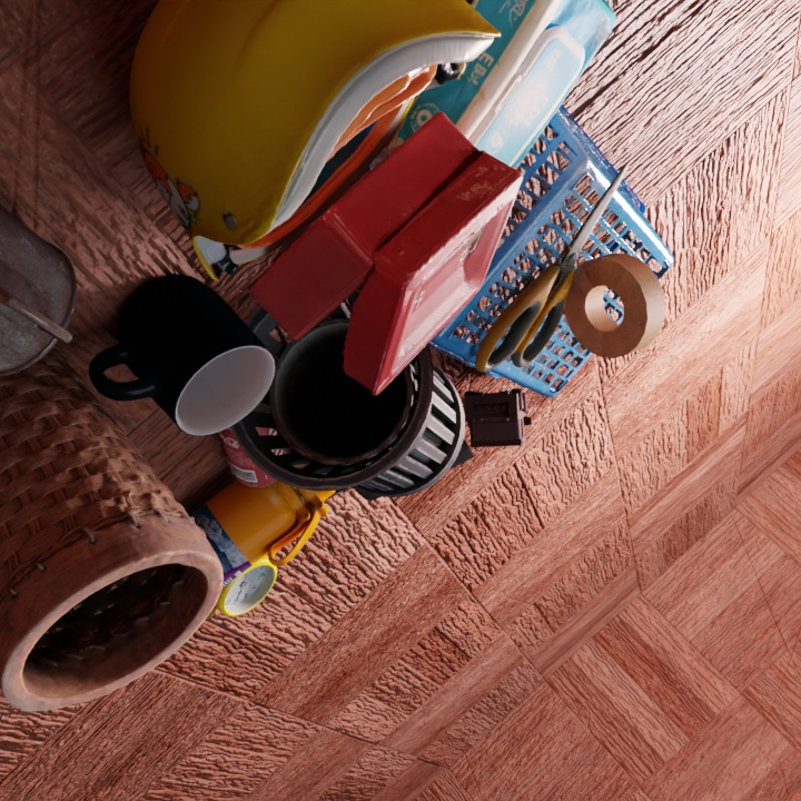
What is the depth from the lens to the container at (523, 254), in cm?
101.2
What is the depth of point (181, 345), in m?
0.697
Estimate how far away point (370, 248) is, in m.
0.645
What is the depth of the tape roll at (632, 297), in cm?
94.1
